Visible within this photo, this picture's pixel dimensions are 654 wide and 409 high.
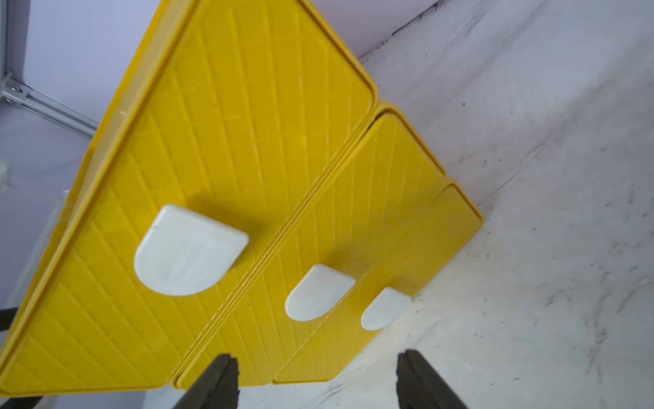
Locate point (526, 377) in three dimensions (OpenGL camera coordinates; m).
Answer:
(0.122, -0.099, -0.177)

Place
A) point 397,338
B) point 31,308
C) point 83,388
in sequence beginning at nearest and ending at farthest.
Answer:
point 31,308
point 83,388
point 397,338

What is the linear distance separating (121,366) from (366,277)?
14.1cm

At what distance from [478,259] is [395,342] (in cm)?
9.1

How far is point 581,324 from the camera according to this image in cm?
17.0

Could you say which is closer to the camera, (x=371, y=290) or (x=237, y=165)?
(x=237, y=165)

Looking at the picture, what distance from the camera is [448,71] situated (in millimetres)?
299

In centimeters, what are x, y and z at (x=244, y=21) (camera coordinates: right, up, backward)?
(-2.5, 5.1, -8.3)

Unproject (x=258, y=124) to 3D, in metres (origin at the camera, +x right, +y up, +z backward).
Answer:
(-0.026, 0.028, -0.102)

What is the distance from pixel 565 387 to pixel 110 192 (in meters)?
0.243

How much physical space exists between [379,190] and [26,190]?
67.8cm

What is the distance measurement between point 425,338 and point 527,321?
69mm

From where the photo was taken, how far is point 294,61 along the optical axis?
9.6 cm

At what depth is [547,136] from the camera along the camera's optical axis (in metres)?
0.217

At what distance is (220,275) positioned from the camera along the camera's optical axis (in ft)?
0.388

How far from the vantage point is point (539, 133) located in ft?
0.727

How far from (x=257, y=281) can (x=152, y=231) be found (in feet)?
0.199

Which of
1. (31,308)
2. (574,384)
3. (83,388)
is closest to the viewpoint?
(31,308)

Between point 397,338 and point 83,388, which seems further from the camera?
point 397,338

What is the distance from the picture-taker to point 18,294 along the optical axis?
1.459 ft

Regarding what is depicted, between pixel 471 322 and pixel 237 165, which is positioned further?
pixel 471 322

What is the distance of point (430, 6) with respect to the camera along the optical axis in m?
0.346

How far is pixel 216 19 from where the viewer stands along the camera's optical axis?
0.264 ft
